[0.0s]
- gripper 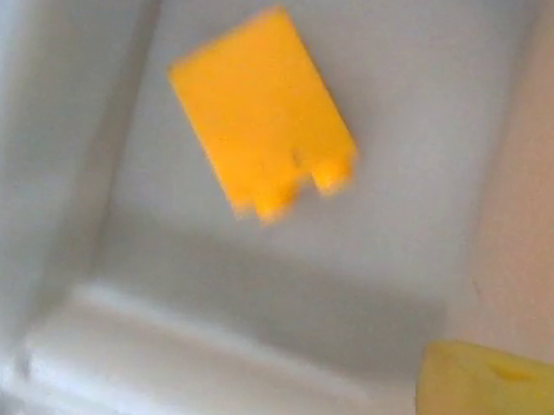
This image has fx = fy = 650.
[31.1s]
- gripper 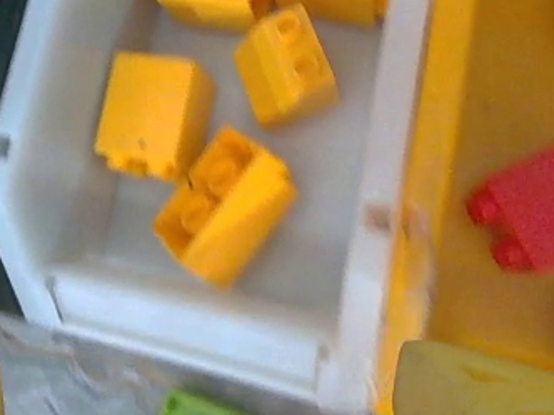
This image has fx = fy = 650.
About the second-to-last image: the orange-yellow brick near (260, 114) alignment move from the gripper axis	0.016 metres right / 0.011 metres up
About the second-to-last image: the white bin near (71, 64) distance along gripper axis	0.066 metres
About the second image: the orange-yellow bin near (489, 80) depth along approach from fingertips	0.148 metres
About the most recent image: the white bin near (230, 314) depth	0.202 metres
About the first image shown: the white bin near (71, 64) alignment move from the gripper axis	0.027 metres left / 0.024 metres up
